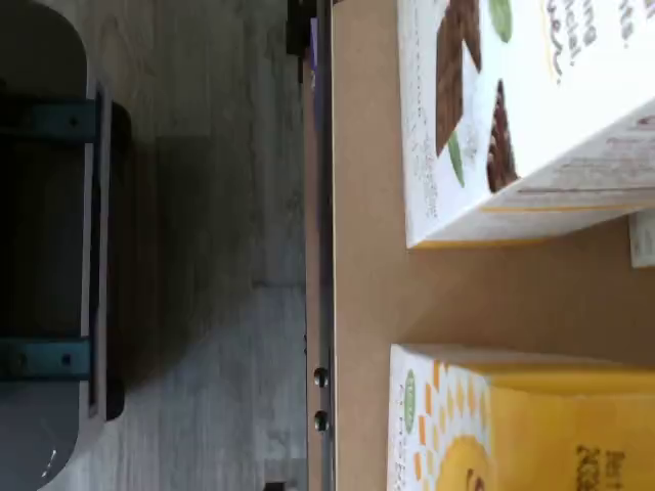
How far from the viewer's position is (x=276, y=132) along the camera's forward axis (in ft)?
3.29

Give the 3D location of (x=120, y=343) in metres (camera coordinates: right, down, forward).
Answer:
(-0.319, 0.127, 0.915)

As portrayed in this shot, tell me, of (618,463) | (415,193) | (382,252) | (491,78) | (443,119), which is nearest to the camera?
(618,463)

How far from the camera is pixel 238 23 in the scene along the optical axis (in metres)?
1.02

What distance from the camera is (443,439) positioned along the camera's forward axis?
15.1 centimetres

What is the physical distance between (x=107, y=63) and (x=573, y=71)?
102.7 cm

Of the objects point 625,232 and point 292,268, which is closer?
point 625,232

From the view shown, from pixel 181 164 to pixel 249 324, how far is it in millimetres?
278

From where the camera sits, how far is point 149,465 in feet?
3.06

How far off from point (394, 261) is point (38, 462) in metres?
0.52

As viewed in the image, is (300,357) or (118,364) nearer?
(118,364)

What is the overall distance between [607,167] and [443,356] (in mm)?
79

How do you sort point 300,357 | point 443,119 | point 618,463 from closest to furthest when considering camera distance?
point 618,463 < point 443,119 < point 300,357

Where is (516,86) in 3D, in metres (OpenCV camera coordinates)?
(0.035, -0.033, 0.122)

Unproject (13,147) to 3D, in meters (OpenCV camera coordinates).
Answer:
(-0.333, -0.112, 0.641)

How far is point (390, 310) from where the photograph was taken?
25.2 centimetres

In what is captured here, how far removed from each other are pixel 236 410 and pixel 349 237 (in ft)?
2.47

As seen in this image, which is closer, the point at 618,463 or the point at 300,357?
the point at 618,463

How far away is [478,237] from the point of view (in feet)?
0.73

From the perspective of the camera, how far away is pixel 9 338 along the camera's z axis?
585 mm

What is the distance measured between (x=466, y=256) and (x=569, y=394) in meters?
0.15

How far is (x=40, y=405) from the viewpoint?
24.45 inches

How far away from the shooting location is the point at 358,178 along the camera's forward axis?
0.26 m
